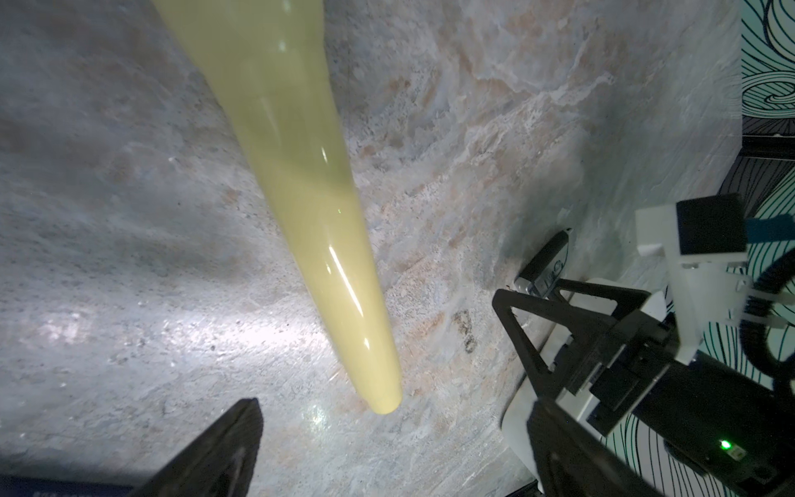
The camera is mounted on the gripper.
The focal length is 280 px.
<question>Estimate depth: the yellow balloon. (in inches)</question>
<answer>3 inches</answer>
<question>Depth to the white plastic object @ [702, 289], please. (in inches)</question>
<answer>7 inches</answer>
